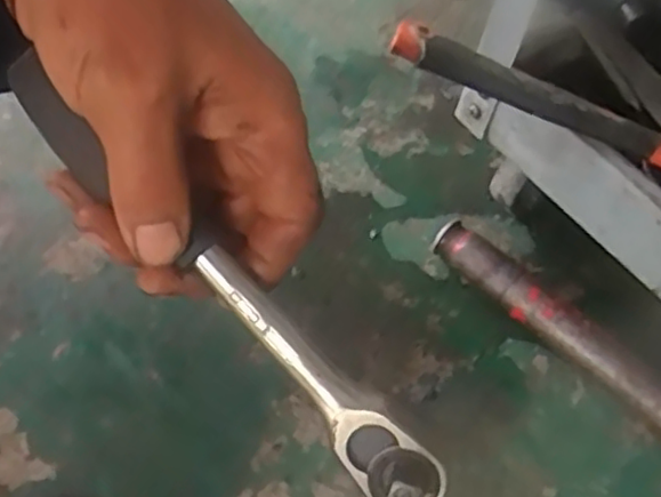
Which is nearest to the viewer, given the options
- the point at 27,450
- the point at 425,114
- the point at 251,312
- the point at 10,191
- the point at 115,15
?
the point at 115,15

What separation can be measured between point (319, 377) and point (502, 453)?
0.289 metres

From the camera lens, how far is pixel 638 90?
50.3 cm

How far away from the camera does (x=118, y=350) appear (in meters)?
0.515

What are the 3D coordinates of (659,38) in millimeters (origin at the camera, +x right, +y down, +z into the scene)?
(212, -135, 479)

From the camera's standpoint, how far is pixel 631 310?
57.2 cm

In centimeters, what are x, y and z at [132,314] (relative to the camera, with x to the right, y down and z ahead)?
(-14.1, 4.7, 53.2)

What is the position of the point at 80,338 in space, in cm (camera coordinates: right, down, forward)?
(-17.4, 6.3, 51.8)

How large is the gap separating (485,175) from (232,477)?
0.328 meters

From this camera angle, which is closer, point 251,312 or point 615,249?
point 251,312

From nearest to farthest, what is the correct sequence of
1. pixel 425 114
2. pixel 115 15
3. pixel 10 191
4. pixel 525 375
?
pixel 115 15
pixel 525 375
pixel 10 191
pixel 425 114

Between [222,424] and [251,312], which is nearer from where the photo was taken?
[251,312]

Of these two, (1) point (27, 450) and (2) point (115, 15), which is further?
(1) point (27, 450)

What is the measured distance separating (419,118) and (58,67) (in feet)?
1.608

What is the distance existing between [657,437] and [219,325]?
311 mm

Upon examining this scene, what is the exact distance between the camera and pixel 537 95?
458mm

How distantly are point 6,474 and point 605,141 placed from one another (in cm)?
43.0

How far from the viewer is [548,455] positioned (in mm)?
500

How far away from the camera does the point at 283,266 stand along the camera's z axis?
0.253 meters

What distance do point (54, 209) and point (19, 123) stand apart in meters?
0.101

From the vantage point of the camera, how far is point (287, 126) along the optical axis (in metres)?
0.229

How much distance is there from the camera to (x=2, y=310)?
0.526 meters

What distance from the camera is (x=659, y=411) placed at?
1.625 feet
